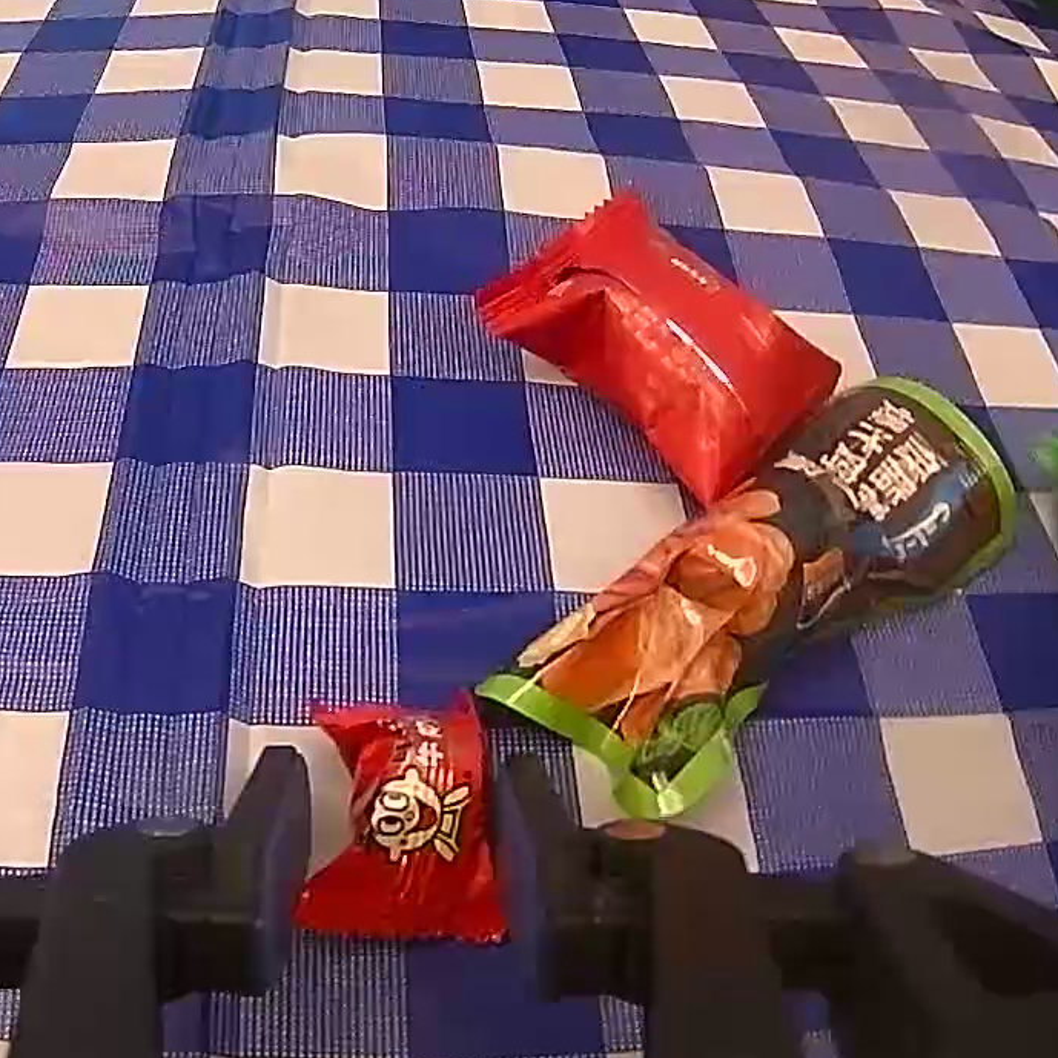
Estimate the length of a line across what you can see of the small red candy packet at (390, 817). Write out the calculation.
Real size ≈ 3.3 cm
Edge pixels: (380, 707), (403, 942)
Size in the image = √((403 − 380)² + (942 − 707)²) = 236 px
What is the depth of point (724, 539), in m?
0.181
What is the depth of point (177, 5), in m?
0.342
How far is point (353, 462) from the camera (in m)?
0.218
